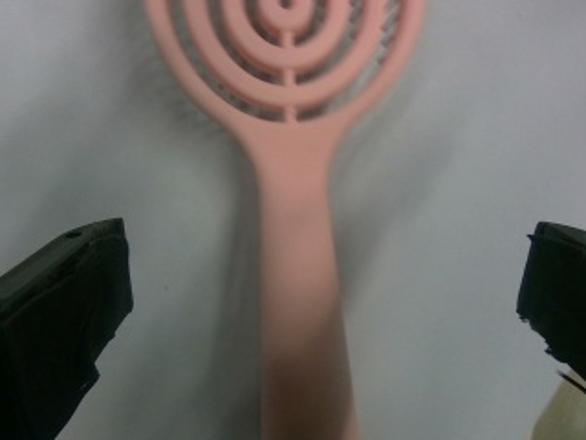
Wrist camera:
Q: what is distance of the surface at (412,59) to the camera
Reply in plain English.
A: The depth of the surface at (412,59) is 14.3 cm.
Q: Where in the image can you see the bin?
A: I can't tell, because I don't see any bin.
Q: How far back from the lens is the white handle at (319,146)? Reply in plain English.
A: There isn't a white handle in this view.
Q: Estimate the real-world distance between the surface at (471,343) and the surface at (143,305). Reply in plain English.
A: The vector from the surface at (471,343) to the surface at (143,305) has a length of 12.1 cm.
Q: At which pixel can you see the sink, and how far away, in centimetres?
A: I don't see the sink anywhere in the frame.
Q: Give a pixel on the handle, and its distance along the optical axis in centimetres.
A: (293,228), 10.9 cm
